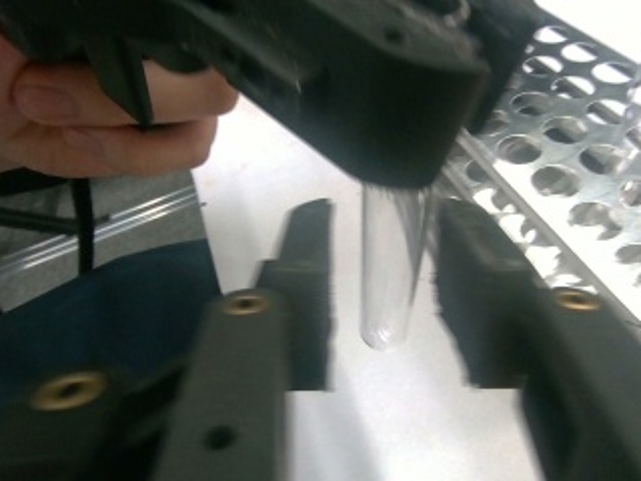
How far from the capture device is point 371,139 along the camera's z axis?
0.202 feet

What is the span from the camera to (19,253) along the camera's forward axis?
4.327ft

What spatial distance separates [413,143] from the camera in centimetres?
6.0

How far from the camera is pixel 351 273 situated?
0.25m

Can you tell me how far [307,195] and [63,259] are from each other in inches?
47.87

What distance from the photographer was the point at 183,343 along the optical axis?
29.3 cm

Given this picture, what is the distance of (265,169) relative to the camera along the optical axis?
32.1cm

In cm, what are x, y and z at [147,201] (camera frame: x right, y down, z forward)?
(-51.3, -11.7, 133.8)

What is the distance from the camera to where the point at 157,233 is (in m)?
1.26

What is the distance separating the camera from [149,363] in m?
0.28

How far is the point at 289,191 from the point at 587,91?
7.29 inches

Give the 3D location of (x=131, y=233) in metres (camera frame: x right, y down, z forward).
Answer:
(-0.535, -0.020, 1.280)

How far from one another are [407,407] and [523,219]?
98 millimetres

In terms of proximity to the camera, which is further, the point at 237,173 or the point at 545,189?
the point at 237,173

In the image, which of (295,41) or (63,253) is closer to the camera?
(295,41)

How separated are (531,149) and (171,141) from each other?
146 millimetres

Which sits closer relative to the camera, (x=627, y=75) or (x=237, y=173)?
(x=627, y=75)

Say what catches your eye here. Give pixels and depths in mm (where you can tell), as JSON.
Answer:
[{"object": "metal rack", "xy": [611, 169], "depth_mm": 165}, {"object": "tube", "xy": [387, 271]}]
